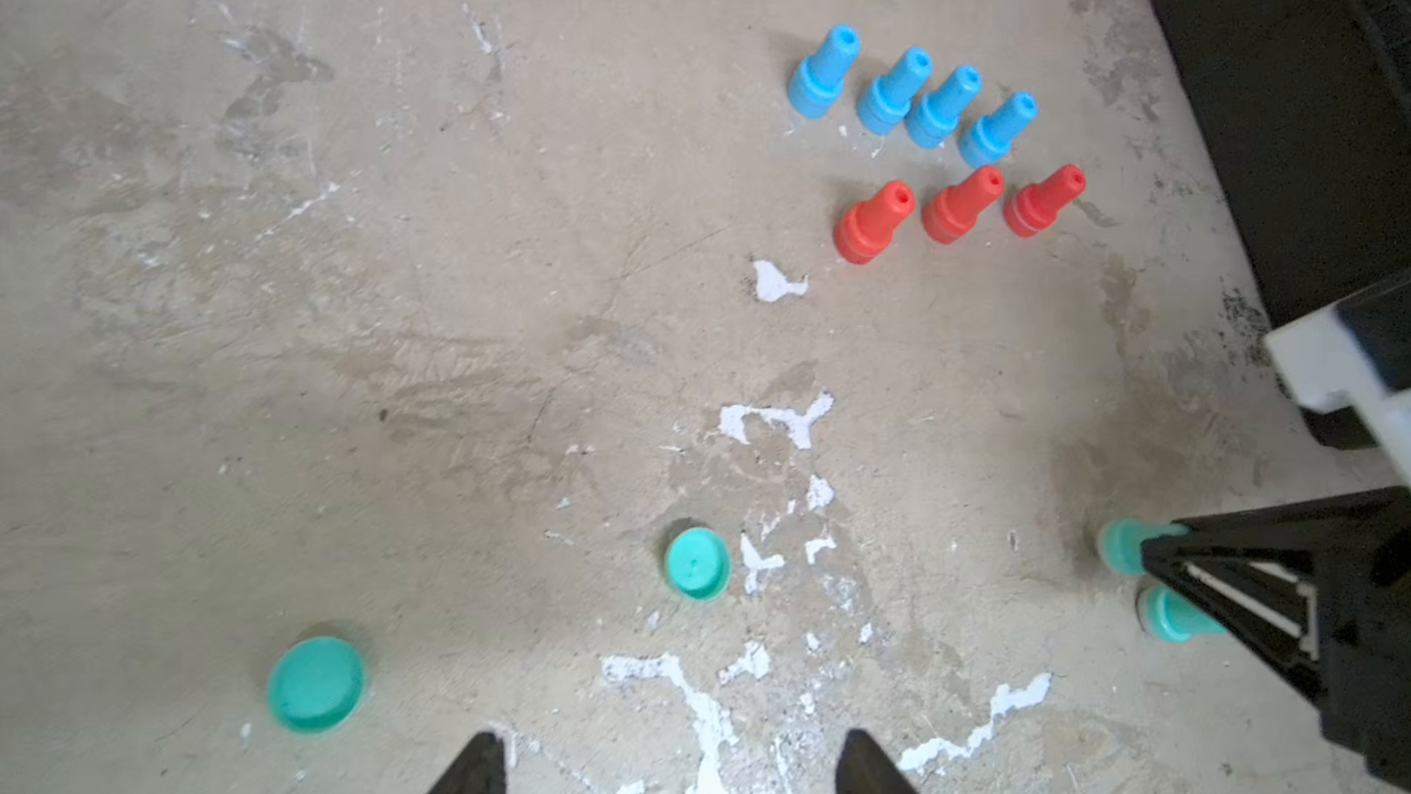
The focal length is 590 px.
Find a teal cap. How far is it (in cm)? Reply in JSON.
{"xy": [314, 688], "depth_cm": 18.1}
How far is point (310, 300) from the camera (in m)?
0.212
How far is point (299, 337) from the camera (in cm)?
20.8
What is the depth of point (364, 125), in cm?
23.7
